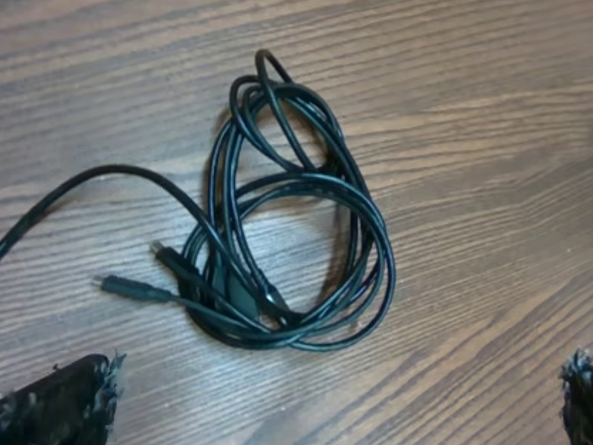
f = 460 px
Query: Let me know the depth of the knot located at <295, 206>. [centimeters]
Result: 30.4 cm.
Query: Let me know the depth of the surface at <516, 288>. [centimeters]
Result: 33.3 cm.
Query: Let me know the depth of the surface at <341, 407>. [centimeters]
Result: 27.9 cm.
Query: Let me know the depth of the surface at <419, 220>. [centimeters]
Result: 32.6 cm.
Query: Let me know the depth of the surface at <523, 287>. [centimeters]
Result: 33.5 cm.
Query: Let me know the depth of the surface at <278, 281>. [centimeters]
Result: 28.9 cm.
